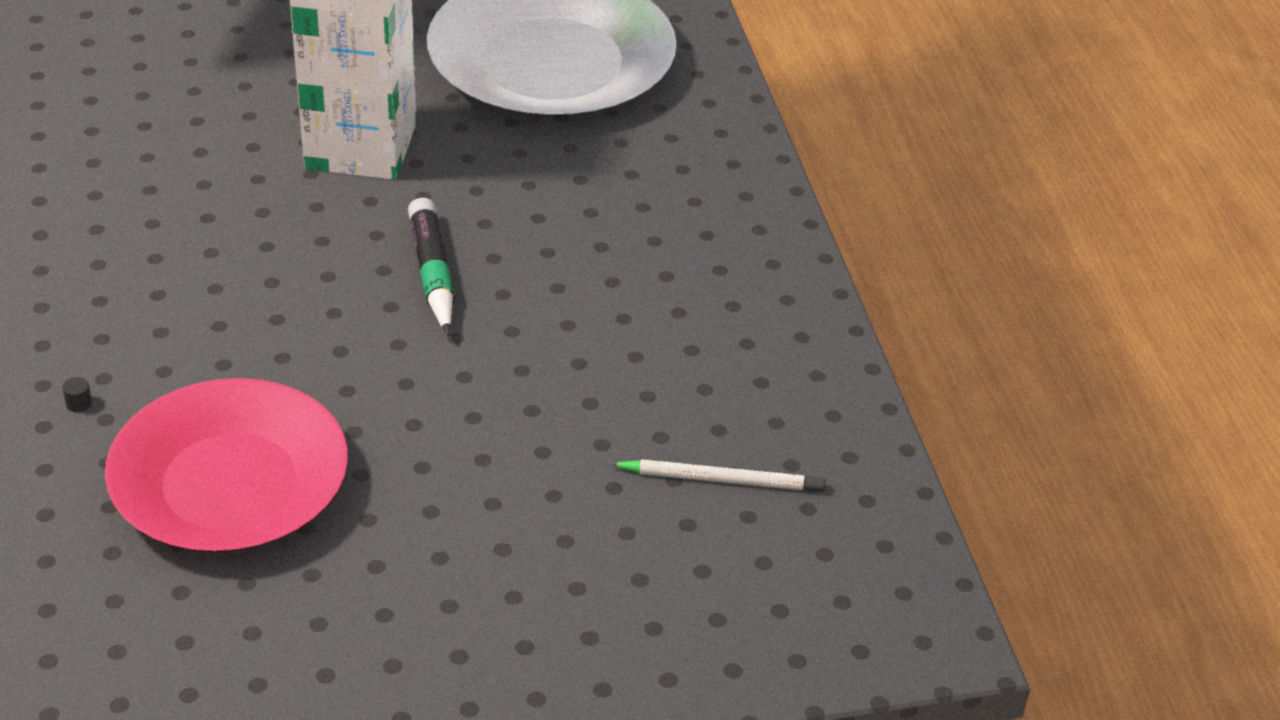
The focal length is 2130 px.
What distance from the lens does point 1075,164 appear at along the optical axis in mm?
2617

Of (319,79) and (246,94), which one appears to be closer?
(319,79)

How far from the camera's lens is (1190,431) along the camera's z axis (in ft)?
7.487

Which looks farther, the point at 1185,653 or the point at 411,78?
the point at 1185,653

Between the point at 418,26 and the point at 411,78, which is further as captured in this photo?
the point at 418,26

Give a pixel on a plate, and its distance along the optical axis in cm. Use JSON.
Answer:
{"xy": [551, 51], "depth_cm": 161.5}

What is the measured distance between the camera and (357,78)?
144.4 centimetres

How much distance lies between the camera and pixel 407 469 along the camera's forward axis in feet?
4.250

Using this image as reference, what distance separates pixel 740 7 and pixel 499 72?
129.4 centimetres

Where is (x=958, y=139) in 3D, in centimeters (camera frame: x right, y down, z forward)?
(39.5, -27.4, 264.5)

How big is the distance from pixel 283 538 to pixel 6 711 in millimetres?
186

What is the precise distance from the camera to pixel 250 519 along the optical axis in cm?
125.5

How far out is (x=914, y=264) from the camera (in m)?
2.466

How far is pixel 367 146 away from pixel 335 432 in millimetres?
274

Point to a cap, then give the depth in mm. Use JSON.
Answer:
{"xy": [77, 394], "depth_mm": 1310}

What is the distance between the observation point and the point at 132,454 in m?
1.274

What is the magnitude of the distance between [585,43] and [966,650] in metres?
0.623

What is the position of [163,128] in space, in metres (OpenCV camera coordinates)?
(-0.343, -0.167, 1.533)

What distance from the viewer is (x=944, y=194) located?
2.563 m
